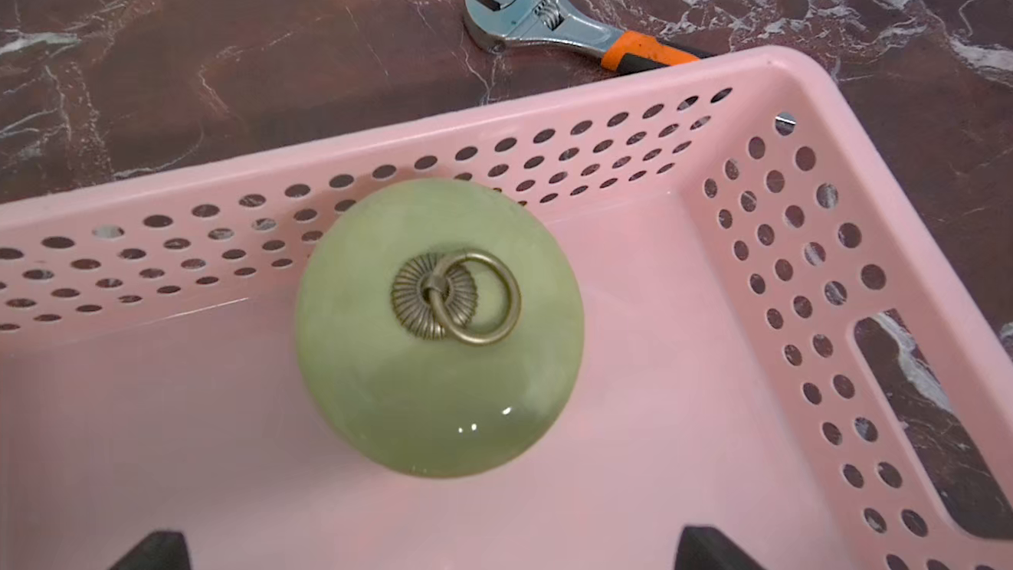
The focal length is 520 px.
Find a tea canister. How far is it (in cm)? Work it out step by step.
Position in the image: (414, 407)
Edge pixels: (417, 475), (462, 182)
Size in the image = √((462 − 417)² + (475 − 182)²) = 296 px
Physical size ≈ 7.6 cm
Depth = focal length × physical size / size in the image = 520 × 7.6 / 296 = 13.4 cm
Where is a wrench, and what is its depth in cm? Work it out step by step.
Position in the image: (557, 24)
Edge pixels: (464, 2), (665, 40)
Size in the image = √((665 − 464)² + (40 − 2)²) = 205 px
Physical size ≈ 11.2 cm
Depth = focal length × physical size / size in the image = 520 × 11.2 / 205 = 28.4 cm
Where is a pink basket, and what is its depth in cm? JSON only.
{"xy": [174, 246], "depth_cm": 17.8}
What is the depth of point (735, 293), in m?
0.23
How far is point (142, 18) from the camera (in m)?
0.28
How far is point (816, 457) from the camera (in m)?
0.21
